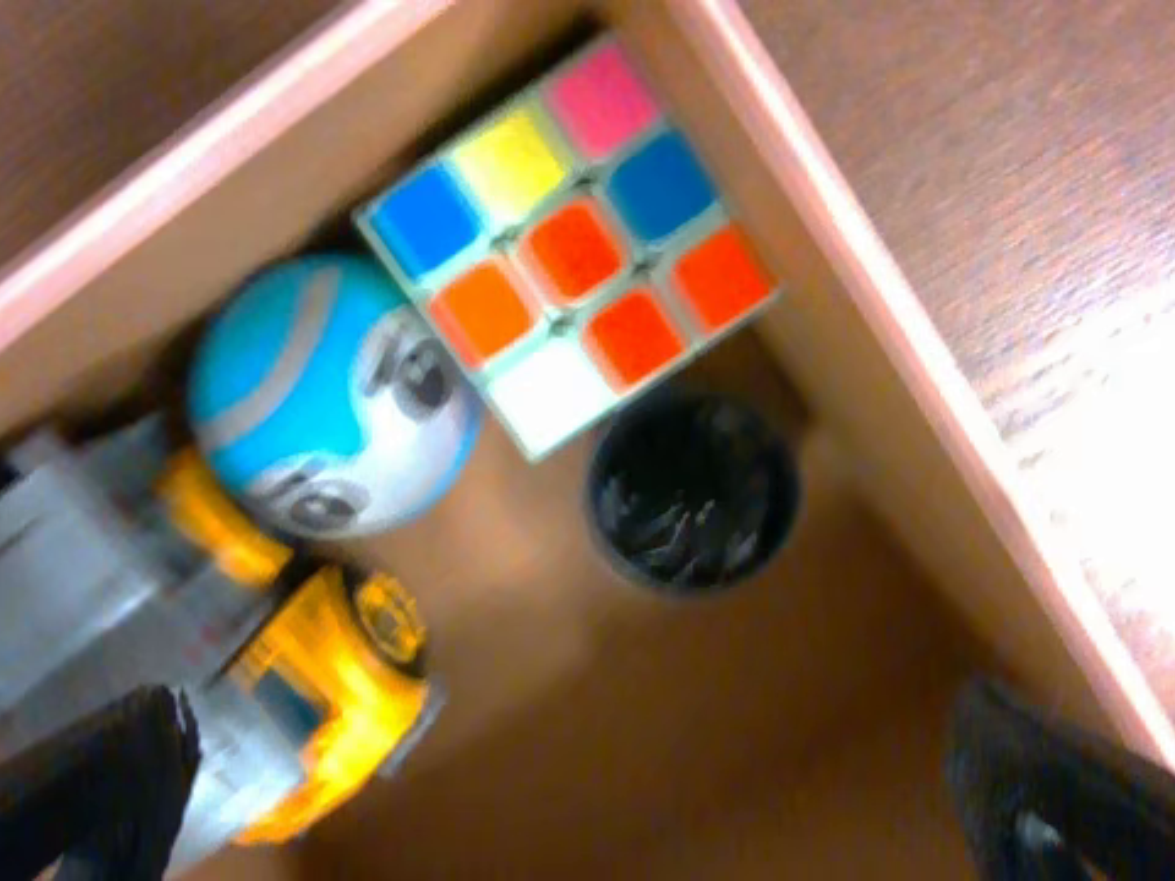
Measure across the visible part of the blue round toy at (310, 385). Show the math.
Real span ≈ 5.9 cm
Opposite edges: (240, 292), (409, 517)
Span in pixels = √((409 - 240)² + (517 - 292)²) = 281 px
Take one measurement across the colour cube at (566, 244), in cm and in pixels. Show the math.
Real span ≈ 5.9 cm
Opposite edges: (480, 123), (660, 377)
Span in pixels = √((660 - 480)² + (377 - 123)²) = 311 px
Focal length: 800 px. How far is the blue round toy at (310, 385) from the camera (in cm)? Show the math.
Distance = focal length × real span / span in pixels = 800 × 5.9 / 281 = 16.8 cm
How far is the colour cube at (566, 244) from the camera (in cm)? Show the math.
Distance = focal length × real span / span in pixels = 800 × 5.9 / 311 = 15.2 cm
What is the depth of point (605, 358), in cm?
15.7
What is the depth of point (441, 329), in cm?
15.6
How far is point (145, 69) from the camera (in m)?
0.201
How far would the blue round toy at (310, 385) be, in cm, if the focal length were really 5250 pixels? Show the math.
Distance = focal length × real span / span in pixels = 5250 × 5.9 / 281 = 110.2 cm
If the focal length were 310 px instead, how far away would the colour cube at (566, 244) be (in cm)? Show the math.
Distance = focal length × real span / span in pixels = 310 × 5.9 / 311 = 5.9 cm
